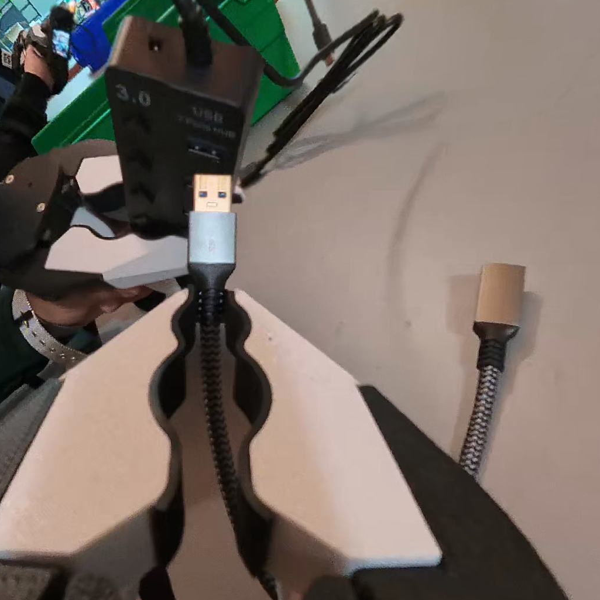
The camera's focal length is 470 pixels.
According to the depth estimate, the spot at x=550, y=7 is 35 cm from the camera.
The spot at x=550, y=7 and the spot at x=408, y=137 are 12 cm apart.
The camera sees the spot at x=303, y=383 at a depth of 9 cm.
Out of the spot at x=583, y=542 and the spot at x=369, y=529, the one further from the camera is the spot at x=583, y=542.
